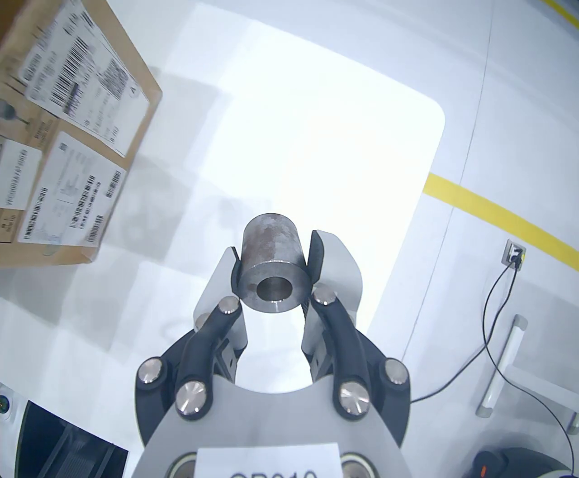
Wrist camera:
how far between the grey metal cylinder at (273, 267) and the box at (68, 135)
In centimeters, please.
22.3 centimeters
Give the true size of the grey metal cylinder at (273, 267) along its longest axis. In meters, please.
0.052 meters
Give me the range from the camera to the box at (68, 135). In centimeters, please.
17.6 centimeters
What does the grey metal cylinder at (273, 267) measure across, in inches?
1.3 inches
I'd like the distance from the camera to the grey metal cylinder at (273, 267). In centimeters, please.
10.1 centimeters
